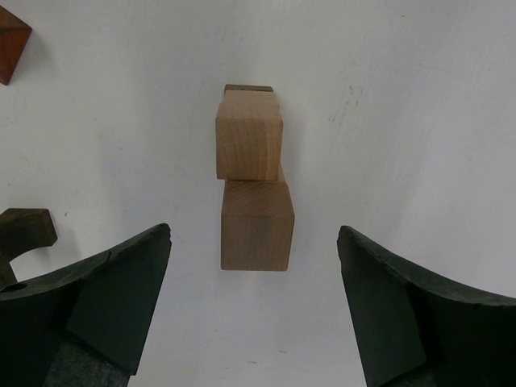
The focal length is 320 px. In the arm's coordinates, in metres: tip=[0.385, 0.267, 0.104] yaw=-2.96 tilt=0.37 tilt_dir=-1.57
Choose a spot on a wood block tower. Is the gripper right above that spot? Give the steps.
Wood block tower: pixel (256, 230)
Where the gripper would land: (253, 231)
Error right in the picture: about 0.001 m
Error up in the picture: about 0.012 m
Picture right, in the arm's axes = (cos(yaw), sin(yaw)) = (cos(-2.96), sin(-2.96)) = (-0.984, -0.181)
Picture up, in the arm's axes = (-sin(yaw), cos(yaw)) = (0.181, -0.984)
Move = error right * picture right + error up * picture up = 0.001 * (-0.984, -0.181) + 0.012 * (0.181, -0.984) = (0.001, -0.012) m
Goal = tip + move = (0.385, 0.267) + (0.001, -0.012) = (0.386, 0.255) m
Length of the move = sqrt(0.001^2 + (-0.012)^2) = 0.012 m
Lined up (within 0.02 m)? 0.012 < 0.02, so yes
